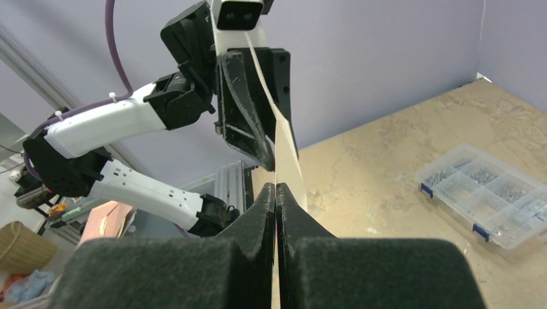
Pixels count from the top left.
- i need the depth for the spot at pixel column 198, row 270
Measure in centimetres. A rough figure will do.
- The spot at pixel column 198, row 270 appears at a camera distance of 3 cm.
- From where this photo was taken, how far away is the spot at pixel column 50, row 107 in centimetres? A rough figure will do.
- The distance from the camera to the spot at pixel column 50, row 107 is 69 cm.
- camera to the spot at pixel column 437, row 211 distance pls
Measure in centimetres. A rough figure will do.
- The depth at the spot at pixel column 437, row 211 is 55 cm.
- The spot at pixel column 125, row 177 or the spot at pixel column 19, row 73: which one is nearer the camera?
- From the camera's viewpoint, the closer of the spot at pixel column 125, row 177 and the spot at pixel column 19, row 73 is the spot at pixel column 125, row 177.
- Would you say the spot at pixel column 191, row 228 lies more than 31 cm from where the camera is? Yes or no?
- yes
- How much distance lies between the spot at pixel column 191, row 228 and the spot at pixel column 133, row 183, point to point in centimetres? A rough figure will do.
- The spot at pixel column 191, row 228 and the spot at pixel column 133, row 183 sit about 15 cm from each other.
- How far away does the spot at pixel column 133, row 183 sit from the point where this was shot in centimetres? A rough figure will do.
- In this image, the depth of the spot at pixel column 133, row 183 is roughly 51 cm.
